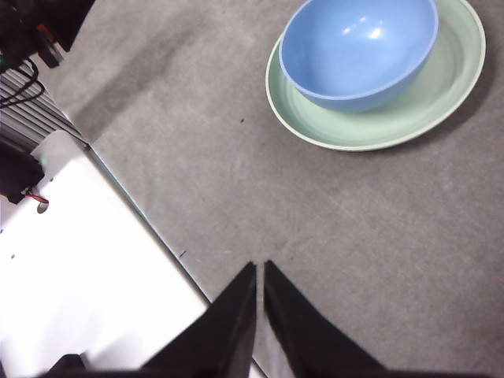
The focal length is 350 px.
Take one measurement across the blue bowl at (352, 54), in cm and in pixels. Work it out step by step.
Physical size ≈ 12.7 cm
Opposite edges: (279, 55), (428, 55)
Apparent size = 428 - 279 = 149 px
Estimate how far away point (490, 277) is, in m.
0.258
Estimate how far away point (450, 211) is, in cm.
28.4
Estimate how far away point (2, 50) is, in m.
0.355
